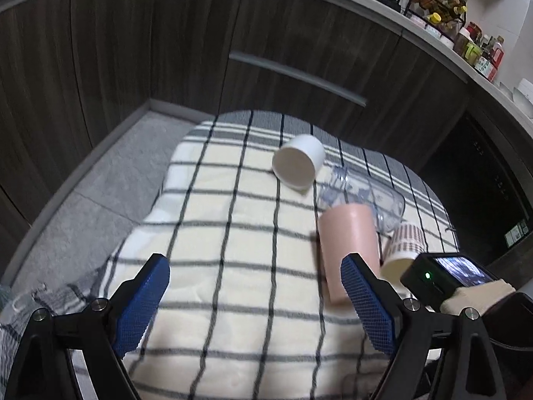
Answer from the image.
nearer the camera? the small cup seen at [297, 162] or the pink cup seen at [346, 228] the pink cup
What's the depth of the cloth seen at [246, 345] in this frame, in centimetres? 20.6 cm
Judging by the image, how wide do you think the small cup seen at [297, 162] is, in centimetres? 6.2 cm
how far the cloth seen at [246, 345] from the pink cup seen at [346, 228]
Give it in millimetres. 169 mm
